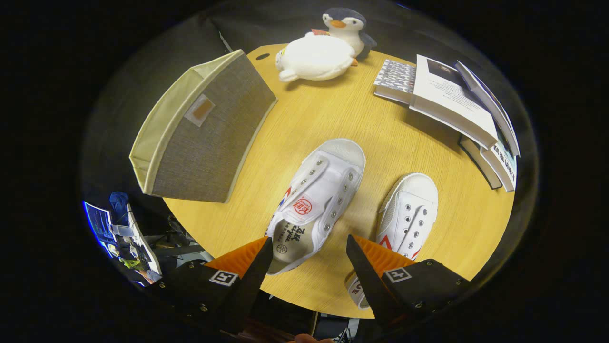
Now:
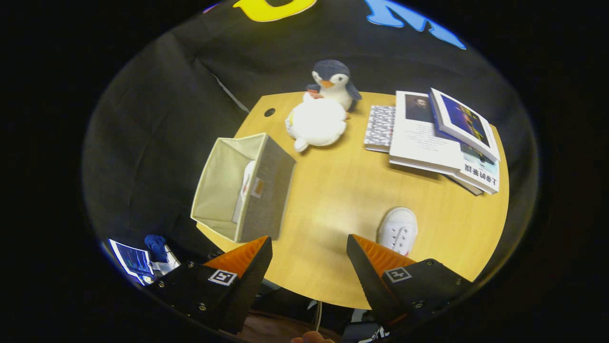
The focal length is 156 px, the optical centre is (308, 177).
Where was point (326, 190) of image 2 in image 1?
[309, 135]
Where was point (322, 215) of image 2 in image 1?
[297, 170]
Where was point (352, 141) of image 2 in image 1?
[357, 84]
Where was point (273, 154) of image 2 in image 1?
[242, 74]
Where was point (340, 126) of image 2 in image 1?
[346, 59]
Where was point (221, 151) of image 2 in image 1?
[188, 80]
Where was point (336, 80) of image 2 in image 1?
[349, 22]
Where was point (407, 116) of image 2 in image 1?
[431, 71]
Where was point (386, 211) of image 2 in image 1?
[396, 177]
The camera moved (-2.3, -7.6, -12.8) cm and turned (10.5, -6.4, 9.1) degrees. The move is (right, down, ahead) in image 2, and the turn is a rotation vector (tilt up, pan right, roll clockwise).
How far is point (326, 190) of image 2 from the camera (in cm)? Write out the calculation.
In image 1: (309, 135)
Lens distortion: too large to triangulate
Depth ≈ 40.7 cm
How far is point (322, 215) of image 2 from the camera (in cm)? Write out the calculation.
In image 1: (297, 170)
Lens distortion: too large to triangulate
Depth ≈ 38.7 cm
